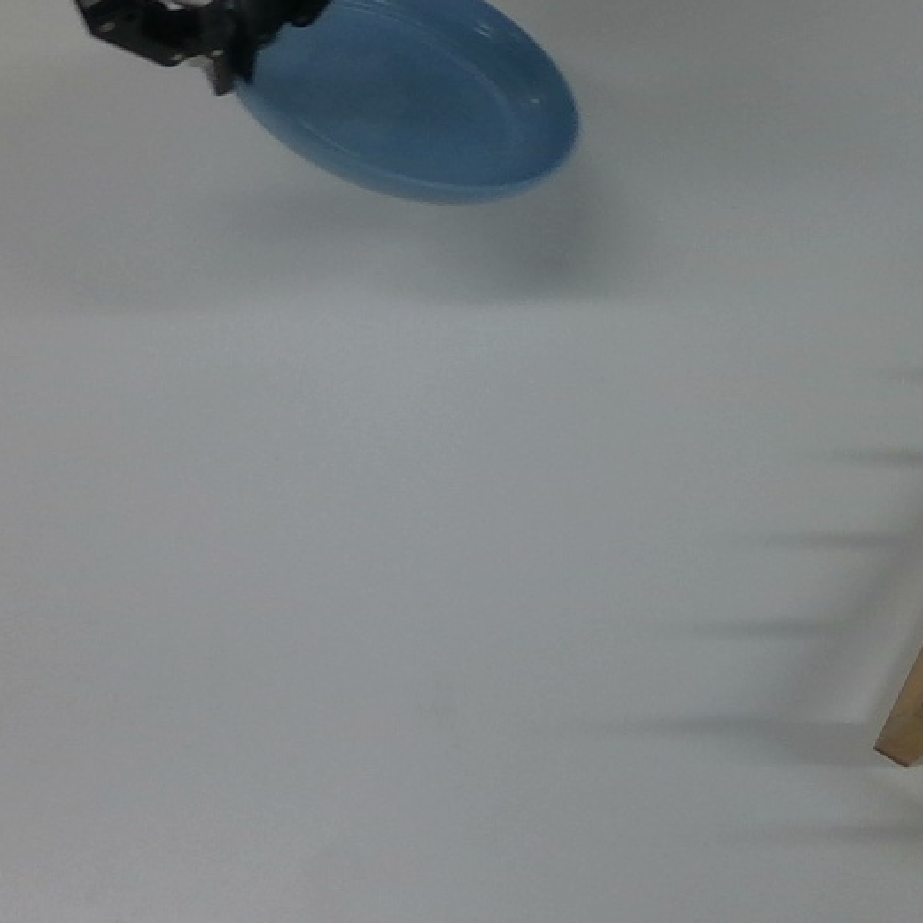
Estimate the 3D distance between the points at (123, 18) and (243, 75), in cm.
9.2
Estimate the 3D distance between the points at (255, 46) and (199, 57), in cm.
2.8
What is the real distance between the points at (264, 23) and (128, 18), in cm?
6.8
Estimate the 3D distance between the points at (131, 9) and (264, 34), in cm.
7.1
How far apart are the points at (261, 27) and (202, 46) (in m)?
0.028
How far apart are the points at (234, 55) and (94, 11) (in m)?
0.100
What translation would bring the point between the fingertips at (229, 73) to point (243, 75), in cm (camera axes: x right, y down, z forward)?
0.9, 0.3, -1.1
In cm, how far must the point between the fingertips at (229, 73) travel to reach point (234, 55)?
1.5
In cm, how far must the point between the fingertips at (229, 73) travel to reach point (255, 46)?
2.9
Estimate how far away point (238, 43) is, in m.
0.722
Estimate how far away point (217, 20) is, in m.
0.672
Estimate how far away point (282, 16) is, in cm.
70.7
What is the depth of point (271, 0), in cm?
67.9
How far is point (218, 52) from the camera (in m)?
0.702
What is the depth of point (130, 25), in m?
0.656
